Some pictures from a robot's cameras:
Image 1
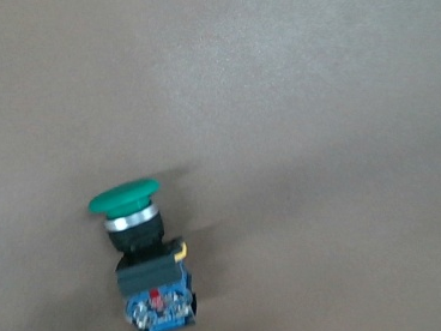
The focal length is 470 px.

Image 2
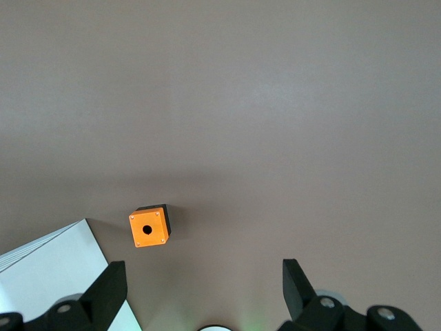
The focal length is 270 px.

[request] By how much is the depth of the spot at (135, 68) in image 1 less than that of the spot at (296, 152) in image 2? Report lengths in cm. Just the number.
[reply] 37.4
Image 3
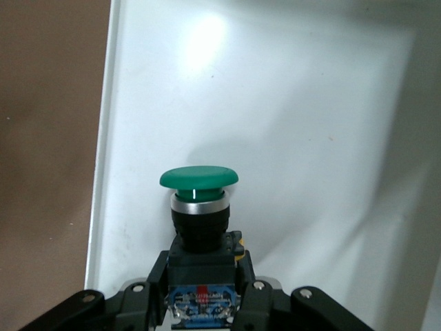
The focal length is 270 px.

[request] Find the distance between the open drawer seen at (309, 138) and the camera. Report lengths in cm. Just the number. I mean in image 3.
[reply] 20.0
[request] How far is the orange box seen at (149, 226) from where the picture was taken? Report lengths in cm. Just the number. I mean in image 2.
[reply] 61.7
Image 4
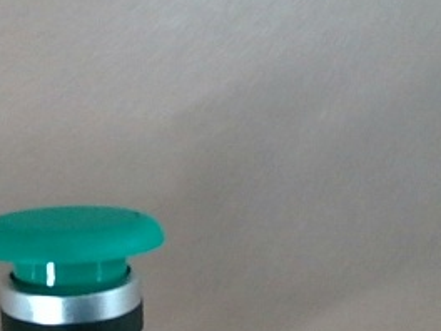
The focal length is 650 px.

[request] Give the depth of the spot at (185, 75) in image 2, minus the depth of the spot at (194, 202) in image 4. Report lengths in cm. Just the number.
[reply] 39.6
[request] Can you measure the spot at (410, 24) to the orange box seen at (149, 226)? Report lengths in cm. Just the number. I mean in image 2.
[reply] 73.2
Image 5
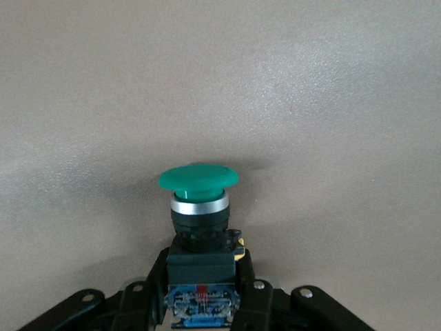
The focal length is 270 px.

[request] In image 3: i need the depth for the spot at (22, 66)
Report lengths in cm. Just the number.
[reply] 23.2
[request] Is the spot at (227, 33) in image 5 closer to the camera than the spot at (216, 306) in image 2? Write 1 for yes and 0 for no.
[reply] 1
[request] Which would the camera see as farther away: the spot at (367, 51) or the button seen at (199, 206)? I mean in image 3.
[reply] spot at (367, 51)
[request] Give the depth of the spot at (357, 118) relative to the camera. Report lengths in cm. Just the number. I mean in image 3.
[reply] 19.8
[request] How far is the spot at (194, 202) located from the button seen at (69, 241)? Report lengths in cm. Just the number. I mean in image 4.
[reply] 9.4
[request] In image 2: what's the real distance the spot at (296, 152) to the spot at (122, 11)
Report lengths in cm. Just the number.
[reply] 50.9
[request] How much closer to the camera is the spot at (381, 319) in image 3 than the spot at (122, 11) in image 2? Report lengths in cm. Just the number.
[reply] 37.3
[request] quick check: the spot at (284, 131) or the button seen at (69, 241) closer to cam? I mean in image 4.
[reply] button seen at (69, 241)
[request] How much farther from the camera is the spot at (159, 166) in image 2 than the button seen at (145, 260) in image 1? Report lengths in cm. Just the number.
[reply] 41.0
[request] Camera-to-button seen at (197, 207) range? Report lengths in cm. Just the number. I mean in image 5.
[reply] 12.5
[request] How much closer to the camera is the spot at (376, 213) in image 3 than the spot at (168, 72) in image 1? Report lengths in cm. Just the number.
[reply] 4.5
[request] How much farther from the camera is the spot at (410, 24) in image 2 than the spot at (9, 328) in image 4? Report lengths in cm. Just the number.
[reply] 45.0
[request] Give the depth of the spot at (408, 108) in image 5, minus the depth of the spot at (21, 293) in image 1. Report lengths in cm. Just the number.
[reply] -11.6
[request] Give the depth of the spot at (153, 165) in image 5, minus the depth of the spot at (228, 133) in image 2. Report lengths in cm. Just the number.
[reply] -47.7
